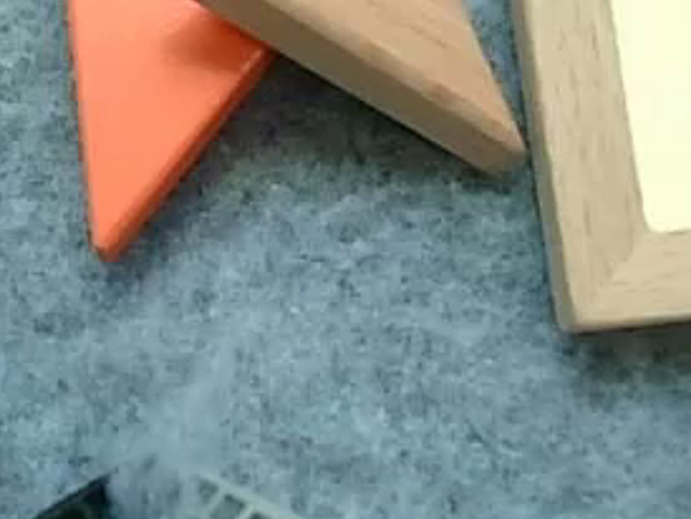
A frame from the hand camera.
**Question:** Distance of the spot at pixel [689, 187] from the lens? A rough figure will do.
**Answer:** approximately 13 cm

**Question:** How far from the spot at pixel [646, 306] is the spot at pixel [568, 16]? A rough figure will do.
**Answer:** approximately 3 cm

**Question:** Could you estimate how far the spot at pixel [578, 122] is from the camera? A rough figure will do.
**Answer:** approximately 13 cm

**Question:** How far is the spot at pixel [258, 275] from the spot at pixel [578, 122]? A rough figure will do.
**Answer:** approximately 4 cm

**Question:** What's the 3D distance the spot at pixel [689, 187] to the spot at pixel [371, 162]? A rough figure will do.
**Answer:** approximately 4 cm

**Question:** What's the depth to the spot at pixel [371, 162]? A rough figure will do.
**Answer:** approximately 14 cm

